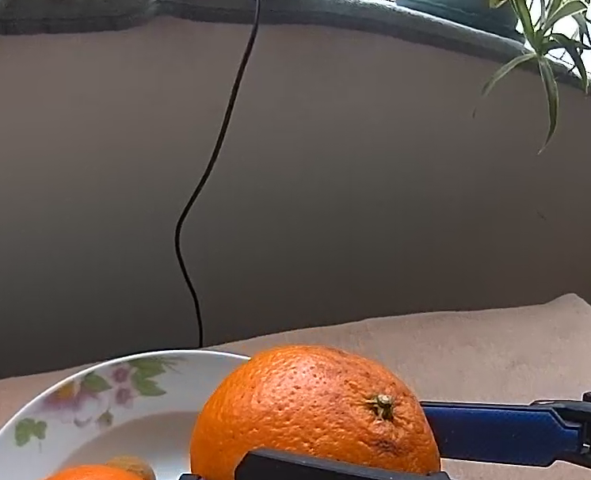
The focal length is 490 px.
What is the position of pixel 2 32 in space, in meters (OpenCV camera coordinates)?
(-0.180, -0.143, 0.248)

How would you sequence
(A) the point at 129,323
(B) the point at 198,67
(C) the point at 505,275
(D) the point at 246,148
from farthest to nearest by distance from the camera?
(C) the point at 505,275 → (A) the point at 129,323 → (D) the point at 246,148 → (B) the point at 198,67

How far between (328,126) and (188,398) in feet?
0.805

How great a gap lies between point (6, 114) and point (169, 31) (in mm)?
118

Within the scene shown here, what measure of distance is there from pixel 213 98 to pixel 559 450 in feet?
0.976

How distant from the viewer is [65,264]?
339mm

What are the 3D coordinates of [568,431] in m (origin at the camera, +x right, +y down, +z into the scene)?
(0.079, 0.051, 0.116)

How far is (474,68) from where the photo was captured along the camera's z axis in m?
0.396

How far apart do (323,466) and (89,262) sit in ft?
1.018

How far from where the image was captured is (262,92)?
0.341 meters

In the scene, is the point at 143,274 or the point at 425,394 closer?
the point at 425,394

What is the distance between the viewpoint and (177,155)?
33.8 centimetres

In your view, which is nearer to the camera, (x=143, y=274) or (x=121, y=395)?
(x=121, y=395)

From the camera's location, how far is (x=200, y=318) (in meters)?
0.415

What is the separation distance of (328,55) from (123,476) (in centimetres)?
31.1

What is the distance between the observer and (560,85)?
0.436 metres

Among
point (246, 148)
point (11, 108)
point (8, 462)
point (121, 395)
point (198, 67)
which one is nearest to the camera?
point (8, 462)

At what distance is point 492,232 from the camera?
1.666ft

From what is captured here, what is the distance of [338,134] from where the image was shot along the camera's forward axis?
0.381m

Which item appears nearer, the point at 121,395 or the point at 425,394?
the point at 121,395

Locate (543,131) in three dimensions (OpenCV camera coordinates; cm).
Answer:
(25.4, -12.7, 45.9)

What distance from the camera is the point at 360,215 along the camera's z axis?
429mm

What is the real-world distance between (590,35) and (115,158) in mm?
359
